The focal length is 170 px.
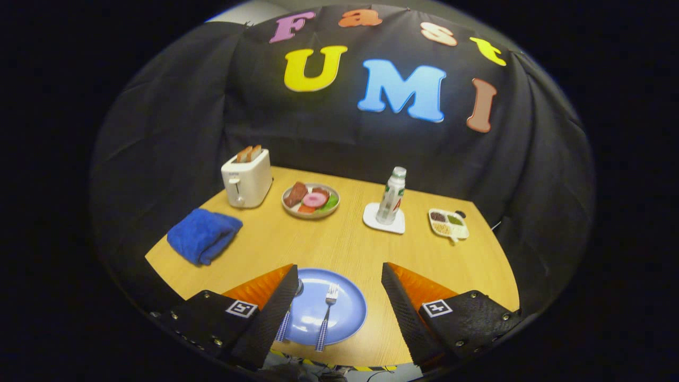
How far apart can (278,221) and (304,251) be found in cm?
15.4

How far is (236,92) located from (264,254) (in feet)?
3.21

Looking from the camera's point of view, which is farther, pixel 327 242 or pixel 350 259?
pixel 327 242

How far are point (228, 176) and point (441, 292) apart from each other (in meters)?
0.58

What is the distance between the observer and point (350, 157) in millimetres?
748

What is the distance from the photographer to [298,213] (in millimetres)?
512

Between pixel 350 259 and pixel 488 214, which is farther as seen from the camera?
pixel 488 214

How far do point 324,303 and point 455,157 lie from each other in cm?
75.6

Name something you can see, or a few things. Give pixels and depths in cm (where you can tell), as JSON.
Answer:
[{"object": "folded blue cloth", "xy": [204, 233], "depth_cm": 31.5}, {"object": "spoon", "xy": [286, 320]}, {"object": "bottle", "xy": [391, 196], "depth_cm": 47.8}, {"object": "table", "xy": [339, 244], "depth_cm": 44.6}, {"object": "small divided dish", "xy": [448, 223], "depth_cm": 53.2}, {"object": "blue plate", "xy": [345, 307], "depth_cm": 27.4}]

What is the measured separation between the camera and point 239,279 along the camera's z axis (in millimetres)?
300

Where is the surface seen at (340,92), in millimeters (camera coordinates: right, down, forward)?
(-13, -503, 594)

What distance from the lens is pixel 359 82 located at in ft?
1.82

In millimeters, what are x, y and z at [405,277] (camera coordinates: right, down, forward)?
(48, 70, 116)

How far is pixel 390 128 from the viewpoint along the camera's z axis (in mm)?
631

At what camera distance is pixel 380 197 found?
26.86 inches

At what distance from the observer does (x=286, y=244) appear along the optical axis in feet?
1.38

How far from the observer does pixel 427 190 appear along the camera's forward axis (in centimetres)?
74.1

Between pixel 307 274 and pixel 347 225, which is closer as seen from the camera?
pixel 307 274
